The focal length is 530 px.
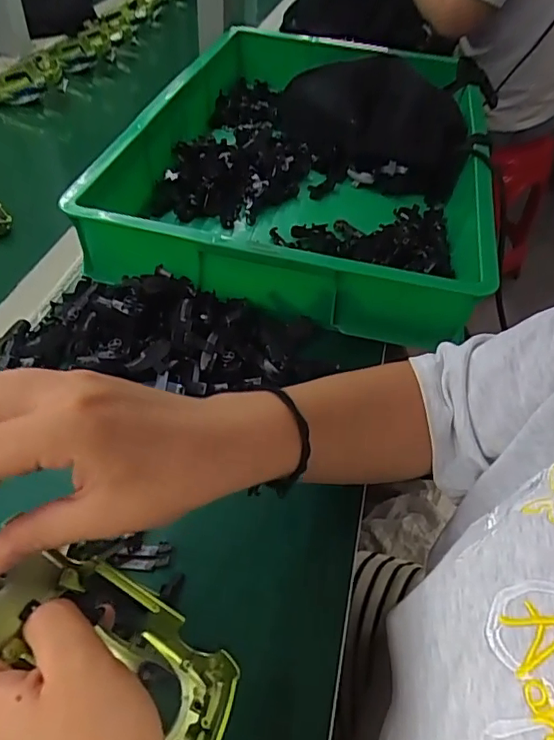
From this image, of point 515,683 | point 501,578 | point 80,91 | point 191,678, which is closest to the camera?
point 515,683

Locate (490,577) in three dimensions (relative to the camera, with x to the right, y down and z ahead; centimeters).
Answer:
(9.2, 8.9, 22.8)

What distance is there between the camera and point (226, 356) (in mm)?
408

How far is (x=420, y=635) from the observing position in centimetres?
26.3

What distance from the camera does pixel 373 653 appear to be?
0.448 meters

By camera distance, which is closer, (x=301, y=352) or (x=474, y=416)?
(x=474, y=416)

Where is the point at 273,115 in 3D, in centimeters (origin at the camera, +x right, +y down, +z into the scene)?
(-0.4, -36.4, 75.8)

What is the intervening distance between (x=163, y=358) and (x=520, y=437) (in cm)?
25.1

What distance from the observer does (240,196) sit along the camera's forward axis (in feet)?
1.945

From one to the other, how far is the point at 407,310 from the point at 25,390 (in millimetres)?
314

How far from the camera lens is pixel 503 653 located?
0.207 meters

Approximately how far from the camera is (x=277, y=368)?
1.415ft

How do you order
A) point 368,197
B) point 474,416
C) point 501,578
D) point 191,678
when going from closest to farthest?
1. point 501,578
2. point 191,678
3. point 474,416
4. point 368,197

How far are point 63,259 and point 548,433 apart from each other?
44.6 centimetres

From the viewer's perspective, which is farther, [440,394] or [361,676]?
[361,676]

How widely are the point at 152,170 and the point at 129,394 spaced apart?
43.1 centimetres

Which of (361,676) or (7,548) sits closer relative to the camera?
(7,548)

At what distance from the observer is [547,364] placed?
28.9 centimetres

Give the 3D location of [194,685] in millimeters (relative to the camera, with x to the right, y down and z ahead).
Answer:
(-40, 154, 259)

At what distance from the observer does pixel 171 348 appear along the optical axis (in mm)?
407

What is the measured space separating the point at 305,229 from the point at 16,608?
1.434 ft

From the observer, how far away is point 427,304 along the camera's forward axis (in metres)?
0.428

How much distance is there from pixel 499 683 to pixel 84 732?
15.2 cm
